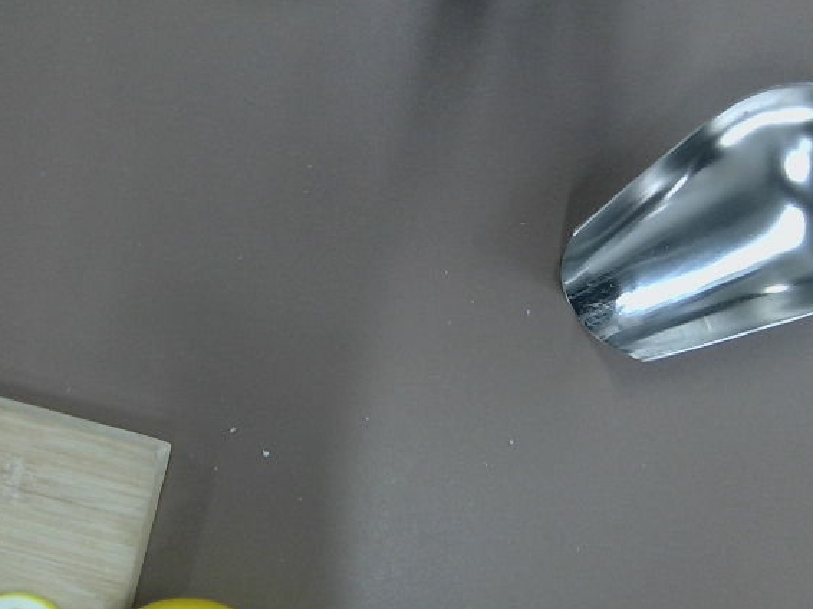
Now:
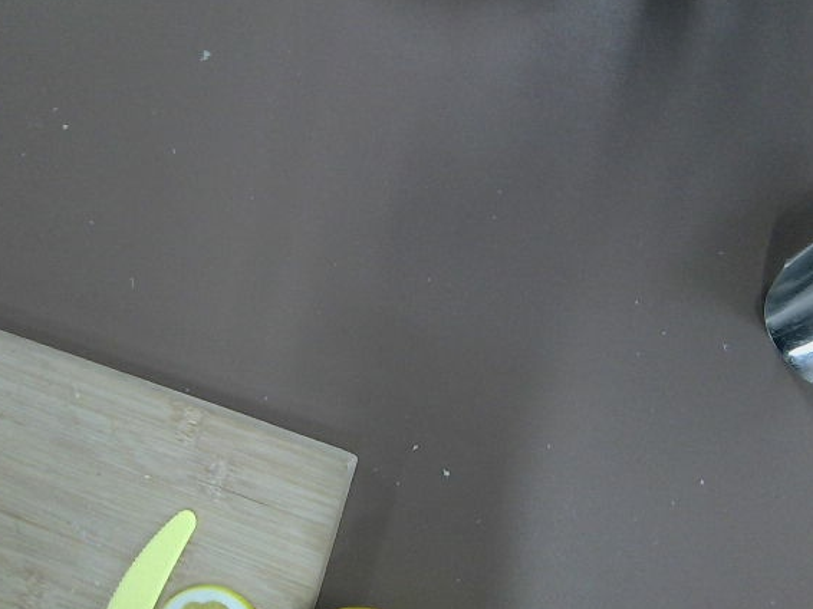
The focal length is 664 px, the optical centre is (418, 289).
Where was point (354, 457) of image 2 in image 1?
[166, 445]
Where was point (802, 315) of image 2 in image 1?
[593, 278]
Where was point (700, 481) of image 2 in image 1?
[509, 441]
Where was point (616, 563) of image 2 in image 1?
[435, 527]
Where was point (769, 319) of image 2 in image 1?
[565, 283]
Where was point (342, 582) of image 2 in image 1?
[161, 573]
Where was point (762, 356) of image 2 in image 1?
[561, 320]
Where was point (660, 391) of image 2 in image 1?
[470, 357]
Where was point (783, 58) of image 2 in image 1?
[573, 35]
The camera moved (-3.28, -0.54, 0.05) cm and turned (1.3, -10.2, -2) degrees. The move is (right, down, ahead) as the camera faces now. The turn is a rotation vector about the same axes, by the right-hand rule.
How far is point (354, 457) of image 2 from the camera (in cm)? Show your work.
Same point in image 1: (166, 445)
Lens distortion: small
Without the rotation = (166, 445) rotated by (-1.3, 10.2, 2) degrees = (288, 446)
Shift in x = 288 - 354 = -66 px
Pixels from centre = 288 - 418 = -130 px
Depth = (focal length * move right - pixels from centre * move ahead) / shift = (664 * (-3.28) - (-130) * 0.05) / (-66) = (-2177.92 - (-6.5)) / (-66) = -2171.42 / (-66) = 32.9 cm
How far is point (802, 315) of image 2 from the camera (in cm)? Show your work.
Same point in image 1: (593, 278)
Lens distortion: small
Without the rotation = (593, 278) rotated by (-1.3, 10.2, 2) degrees = (727, 302)
Shift in x = 727 - 802 = -75 px
Pixels from centre = 727 - 418 = 309 px
Depth = (focal length * move right - pixels from centre * move ahead) / shift = (664 * (-3.28) - 309 * 0.05) / (-75) = (-2177.92 - 15.45) / (-75) = -2193.37 / (-75) = 29.2 cm
